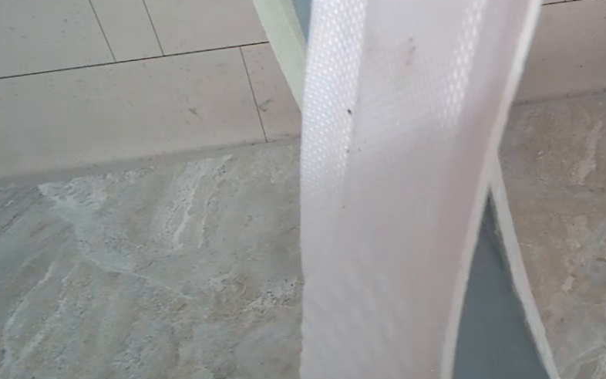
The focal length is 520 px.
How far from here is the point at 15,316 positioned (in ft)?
1.229

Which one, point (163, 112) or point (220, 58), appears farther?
point (163, 112)

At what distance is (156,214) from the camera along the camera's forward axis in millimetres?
412

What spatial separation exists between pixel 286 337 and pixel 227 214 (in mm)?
113

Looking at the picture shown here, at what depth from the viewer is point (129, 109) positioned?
1.552 feet

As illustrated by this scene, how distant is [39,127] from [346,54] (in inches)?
16.83

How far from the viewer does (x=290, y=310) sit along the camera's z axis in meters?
0.317

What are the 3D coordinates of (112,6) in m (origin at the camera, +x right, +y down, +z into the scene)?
(-0.135, -0.129, 0.420)

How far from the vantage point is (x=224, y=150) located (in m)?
0.458

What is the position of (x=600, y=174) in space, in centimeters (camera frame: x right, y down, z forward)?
(20.3, -0.7, 32.2)

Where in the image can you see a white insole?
(427, 32)

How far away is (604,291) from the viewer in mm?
264

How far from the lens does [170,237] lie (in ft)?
1.279

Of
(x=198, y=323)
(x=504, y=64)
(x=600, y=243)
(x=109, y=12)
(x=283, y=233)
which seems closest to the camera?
(x=504, y=64)

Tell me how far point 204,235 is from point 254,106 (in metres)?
0.123

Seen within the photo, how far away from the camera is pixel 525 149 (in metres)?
0.359

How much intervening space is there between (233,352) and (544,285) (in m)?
0.173

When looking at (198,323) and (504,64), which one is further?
(198,323)
